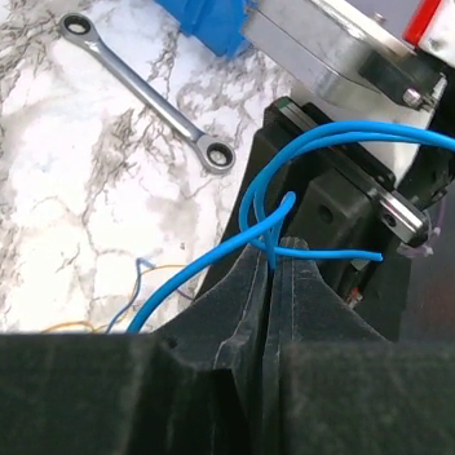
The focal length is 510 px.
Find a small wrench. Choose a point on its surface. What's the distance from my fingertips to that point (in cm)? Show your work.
Where the fingertips would meet: pixel (280, 251), depth ~ 14.9 cm
Small wrench: pixel (216, 154), depth ~ 54.1 cm
Ahead = object depth - fingertip depth = 54.1 - 14.9 = 39.2 cm
Right of the fingertips ~ -8.5 cm
Down from the fingertips ~ -5.4 cm
Straight-line distance = sqrt(ahead**2 + right**2 + down**2) = sqrt(39.2**2 + (-8.5)**2 + (-5.4)**2) = 40.5 cm
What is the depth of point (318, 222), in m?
0.189
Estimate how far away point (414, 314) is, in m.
0.566
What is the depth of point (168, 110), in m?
0.531
